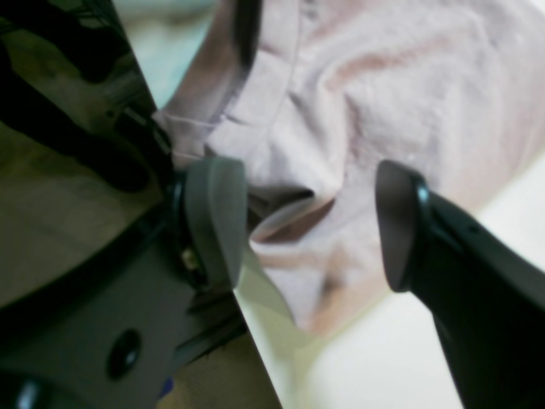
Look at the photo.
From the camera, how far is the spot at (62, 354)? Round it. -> Roughly 5 cm
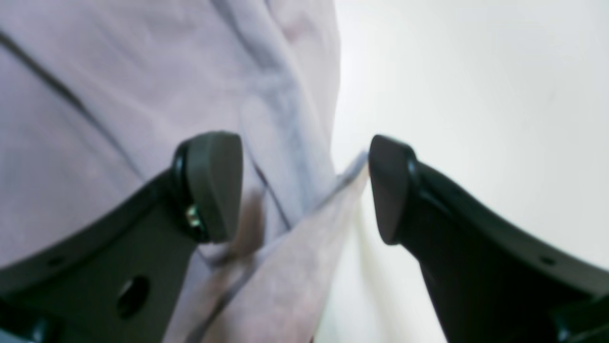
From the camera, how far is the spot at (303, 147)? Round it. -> Roughly 16 cm
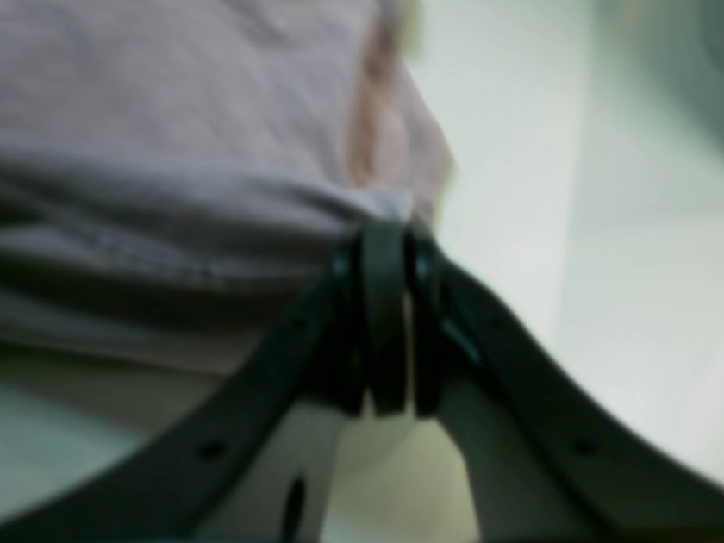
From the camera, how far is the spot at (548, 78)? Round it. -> Roughly 33 cm
